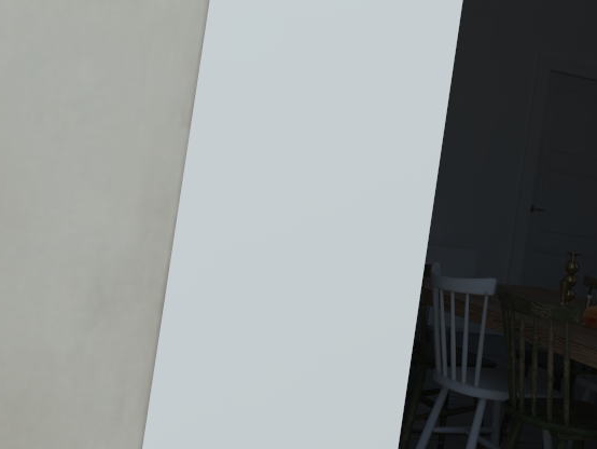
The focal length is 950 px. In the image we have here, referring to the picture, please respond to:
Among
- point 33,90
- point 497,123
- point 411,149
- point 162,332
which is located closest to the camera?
point 33,90

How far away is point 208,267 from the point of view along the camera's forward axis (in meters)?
1.09

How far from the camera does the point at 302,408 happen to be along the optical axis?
45.1 inches

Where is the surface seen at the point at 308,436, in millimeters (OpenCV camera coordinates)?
(14, 252, 1154)

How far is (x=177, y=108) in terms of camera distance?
97cm

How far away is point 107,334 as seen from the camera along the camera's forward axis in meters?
0.97

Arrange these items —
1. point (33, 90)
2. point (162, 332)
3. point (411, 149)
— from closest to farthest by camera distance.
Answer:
point (33, 90)
point (162, 332)
point (411, 149)

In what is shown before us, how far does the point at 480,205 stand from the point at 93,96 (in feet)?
23.8

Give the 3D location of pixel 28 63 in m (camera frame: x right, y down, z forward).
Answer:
(-0.26, -0.15, 0.92)

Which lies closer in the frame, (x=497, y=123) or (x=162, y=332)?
(x=162, y=332)

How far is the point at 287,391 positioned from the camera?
1138 mm

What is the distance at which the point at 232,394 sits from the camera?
1118 mm

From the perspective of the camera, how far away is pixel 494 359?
6823mm

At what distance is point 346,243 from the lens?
45.1 inches

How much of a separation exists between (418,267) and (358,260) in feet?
0.27

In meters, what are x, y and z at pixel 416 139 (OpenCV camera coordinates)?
(0.15, -0.10, 1.16)

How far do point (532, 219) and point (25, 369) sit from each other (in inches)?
301

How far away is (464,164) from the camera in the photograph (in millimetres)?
7908

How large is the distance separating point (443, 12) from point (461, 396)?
4.48m

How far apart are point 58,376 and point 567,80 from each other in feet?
25.8

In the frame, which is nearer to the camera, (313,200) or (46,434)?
(46,434)

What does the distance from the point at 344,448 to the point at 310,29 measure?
50cm

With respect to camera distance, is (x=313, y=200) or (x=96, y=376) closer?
(x=96, y=376)
